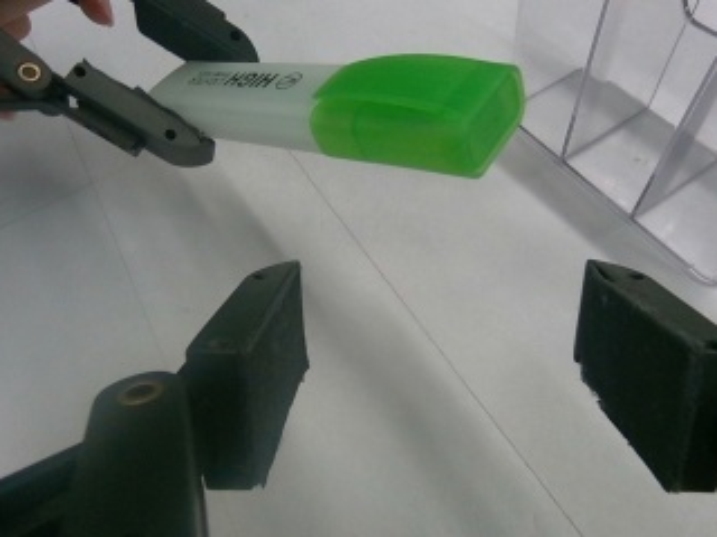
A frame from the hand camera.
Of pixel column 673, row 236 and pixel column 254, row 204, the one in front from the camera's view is pixel column 673, row 236.
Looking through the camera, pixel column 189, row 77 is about 14.9 cm away.
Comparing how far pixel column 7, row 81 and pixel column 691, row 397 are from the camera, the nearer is pixel column 691, row 397.
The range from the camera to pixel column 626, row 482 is 15.0 cm.
